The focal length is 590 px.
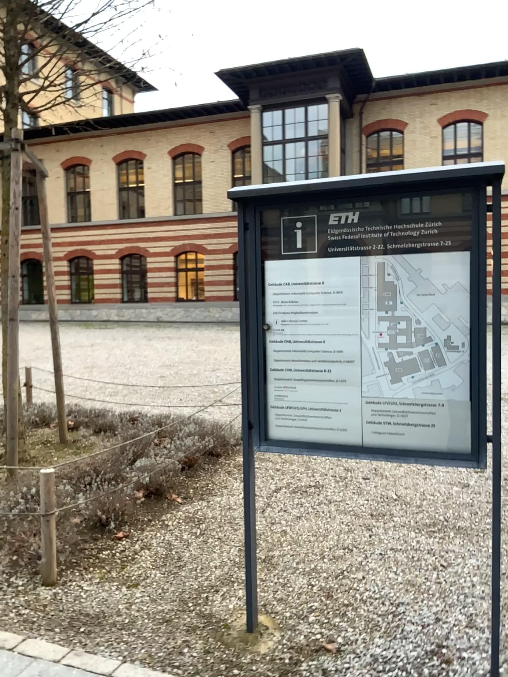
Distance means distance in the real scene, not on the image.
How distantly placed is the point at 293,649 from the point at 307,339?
1.33 m

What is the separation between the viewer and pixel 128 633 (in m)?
2.63

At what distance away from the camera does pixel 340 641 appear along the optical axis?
2.58m

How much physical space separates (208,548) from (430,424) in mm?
1683

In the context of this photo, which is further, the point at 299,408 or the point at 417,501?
the point at 417,501

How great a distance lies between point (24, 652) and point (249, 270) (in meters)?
1.85

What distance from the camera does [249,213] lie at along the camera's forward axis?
2.54 m

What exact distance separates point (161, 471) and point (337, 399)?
229 cm

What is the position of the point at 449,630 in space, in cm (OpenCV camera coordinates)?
(88, 132, 267)

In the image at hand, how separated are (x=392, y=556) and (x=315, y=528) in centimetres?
52

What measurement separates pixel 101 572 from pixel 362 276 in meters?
2.07

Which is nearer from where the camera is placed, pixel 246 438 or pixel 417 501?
pixel 246 438

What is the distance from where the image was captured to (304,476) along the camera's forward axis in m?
4.57

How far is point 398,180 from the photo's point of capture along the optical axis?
224 cm

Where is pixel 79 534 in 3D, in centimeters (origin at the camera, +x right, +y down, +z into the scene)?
(-105, 118, 354)

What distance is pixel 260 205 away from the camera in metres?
2.52

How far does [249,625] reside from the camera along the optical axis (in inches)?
105

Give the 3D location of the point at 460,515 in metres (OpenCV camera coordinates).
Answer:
(1.37, 1.17, 3.92)

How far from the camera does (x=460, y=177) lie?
2172mm

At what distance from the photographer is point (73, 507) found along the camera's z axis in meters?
3.58
